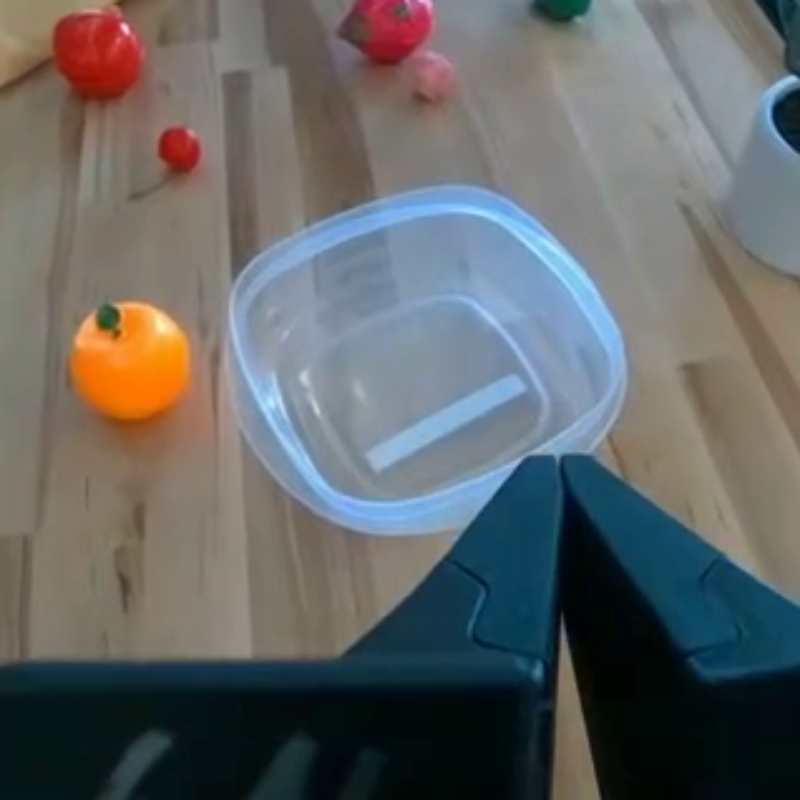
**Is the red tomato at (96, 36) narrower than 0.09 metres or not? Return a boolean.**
true

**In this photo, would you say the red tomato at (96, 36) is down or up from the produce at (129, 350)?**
up

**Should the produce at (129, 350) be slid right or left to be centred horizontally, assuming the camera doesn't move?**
right

